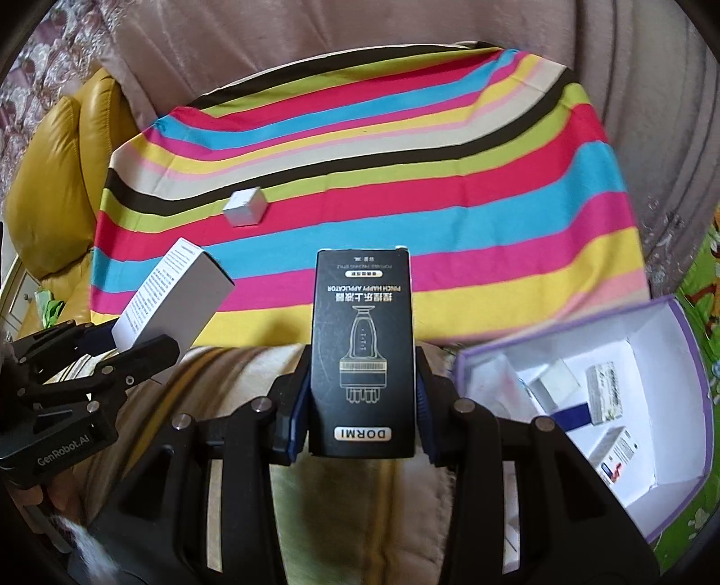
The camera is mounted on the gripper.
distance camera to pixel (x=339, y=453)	8.1 cm
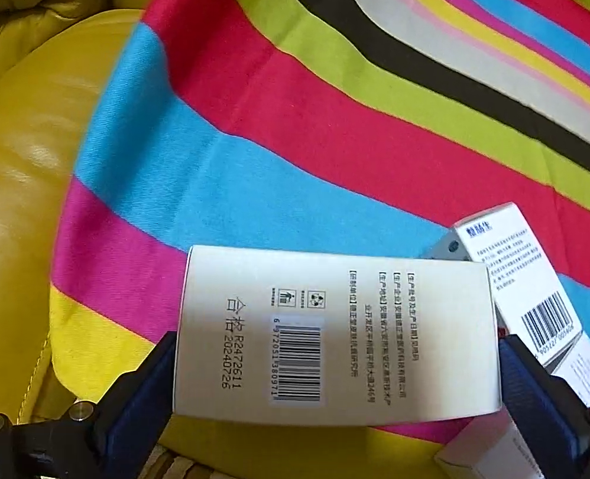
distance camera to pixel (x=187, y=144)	16.8 cm
